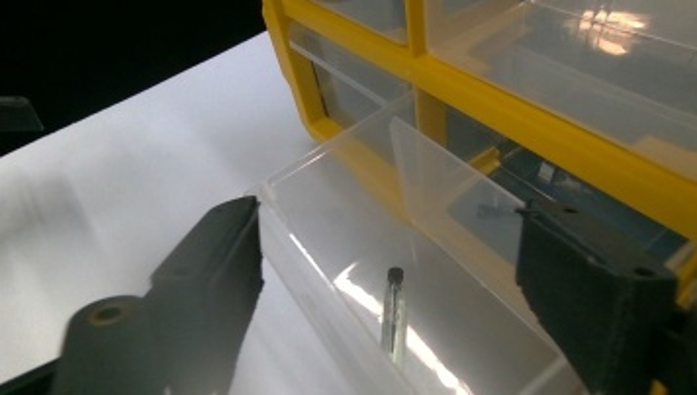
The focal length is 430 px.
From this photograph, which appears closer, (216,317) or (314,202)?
(216,317)

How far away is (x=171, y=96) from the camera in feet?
1.451

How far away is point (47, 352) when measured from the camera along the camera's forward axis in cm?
25.7

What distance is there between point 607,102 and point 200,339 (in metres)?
0.125

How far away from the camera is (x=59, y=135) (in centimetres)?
43.0

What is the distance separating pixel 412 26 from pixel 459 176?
6.4 centimetres

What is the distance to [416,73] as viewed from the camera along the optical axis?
182 mm

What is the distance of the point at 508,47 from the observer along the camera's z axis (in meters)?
0.148

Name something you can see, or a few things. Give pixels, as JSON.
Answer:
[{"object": "clear plastic drawer", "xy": [398, 288]}]

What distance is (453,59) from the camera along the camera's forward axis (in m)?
0.168

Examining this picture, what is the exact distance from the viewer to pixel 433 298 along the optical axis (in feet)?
0.769

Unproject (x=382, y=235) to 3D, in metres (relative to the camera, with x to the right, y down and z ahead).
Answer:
(0.020, 0.023, 0.254)

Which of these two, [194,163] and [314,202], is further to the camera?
[194,163]

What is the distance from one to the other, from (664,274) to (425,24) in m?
0.134

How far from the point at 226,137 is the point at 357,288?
0.659ft

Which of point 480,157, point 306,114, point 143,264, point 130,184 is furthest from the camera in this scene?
point 130,184

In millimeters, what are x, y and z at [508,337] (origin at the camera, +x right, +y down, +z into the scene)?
(80, 70, 211)

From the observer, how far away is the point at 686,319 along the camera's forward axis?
0.066 metres
